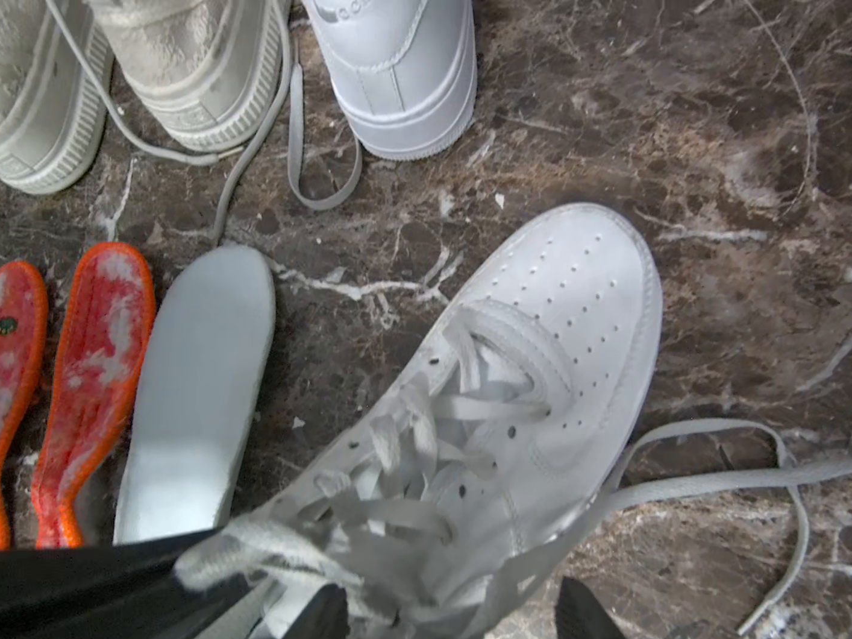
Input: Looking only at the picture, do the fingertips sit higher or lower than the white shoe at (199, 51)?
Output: Lower
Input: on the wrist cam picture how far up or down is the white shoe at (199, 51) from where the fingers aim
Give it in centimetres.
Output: 13.5 centimeters up
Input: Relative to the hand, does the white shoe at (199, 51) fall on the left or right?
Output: Left
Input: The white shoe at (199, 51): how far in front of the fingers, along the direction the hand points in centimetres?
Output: 20.5 centimeters
